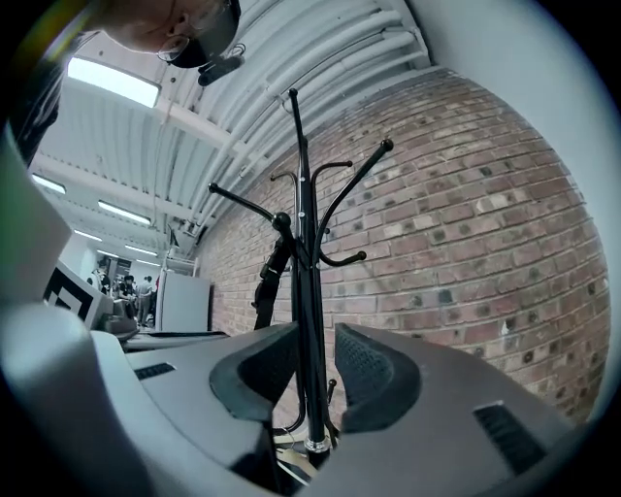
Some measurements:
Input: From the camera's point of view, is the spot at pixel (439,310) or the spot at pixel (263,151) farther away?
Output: The spot at pixel (263,151).
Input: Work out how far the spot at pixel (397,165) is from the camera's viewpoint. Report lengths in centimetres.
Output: About 49.5 cm.
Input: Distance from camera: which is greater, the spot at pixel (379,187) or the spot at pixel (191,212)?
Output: The spot at pixel (191,212).
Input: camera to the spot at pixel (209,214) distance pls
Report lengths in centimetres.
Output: About 192.5 cm.
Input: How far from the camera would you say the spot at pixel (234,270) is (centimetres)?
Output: About 119.8 cm.
